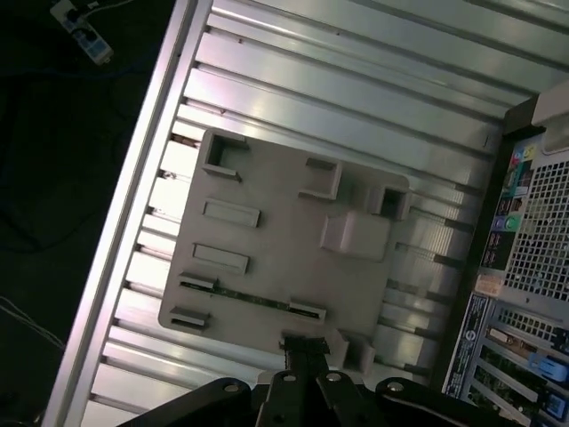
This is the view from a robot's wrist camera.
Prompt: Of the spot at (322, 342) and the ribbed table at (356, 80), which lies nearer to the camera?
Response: spot at (322, 342)

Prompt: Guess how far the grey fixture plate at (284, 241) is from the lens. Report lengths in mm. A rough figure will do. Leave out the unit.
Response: 355

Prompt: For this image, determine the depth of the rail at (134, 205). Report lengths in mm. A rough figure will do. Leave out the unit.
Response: 359

